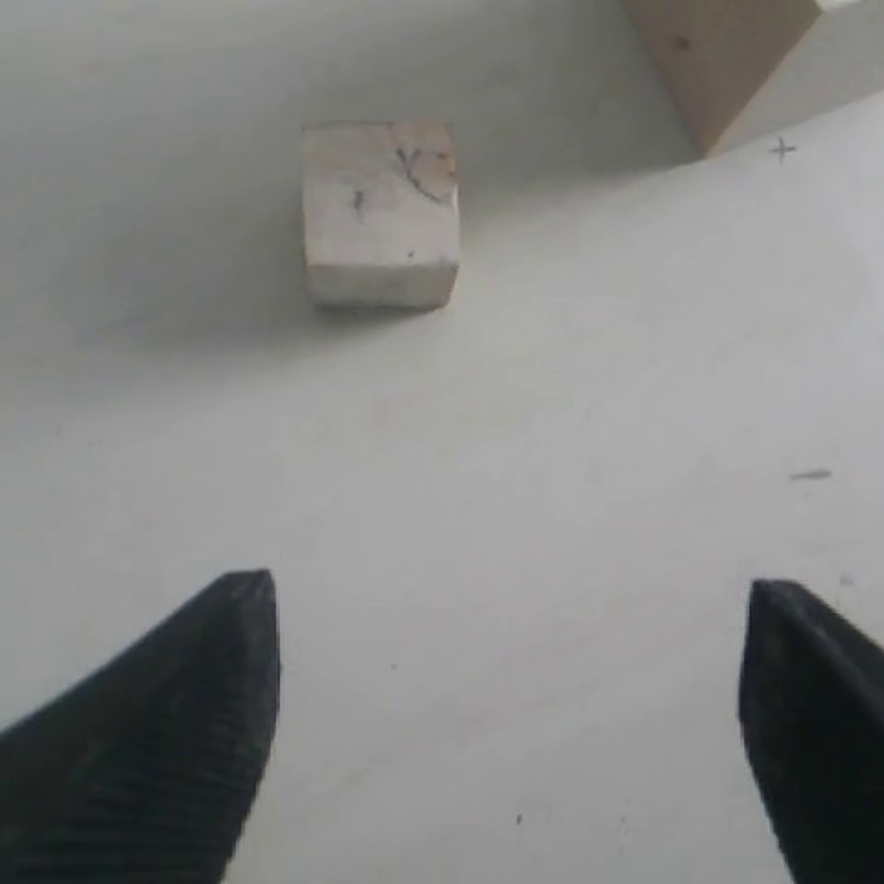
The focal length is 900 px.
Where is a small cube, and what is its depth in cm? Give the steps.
Pixel: (378, 179)
Endpoints: (382, 124), (382, 306)
Apparent span = 306 - 124 = 182 px
True span: about 5.0 cm
Depth = focal length * true span / apparent span = 900 * 5.0 / 182 = 24.7 cm
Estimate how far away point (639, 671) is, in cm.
26.2
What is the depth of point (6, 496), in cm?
24.5
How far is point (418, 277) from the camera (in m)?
0.243
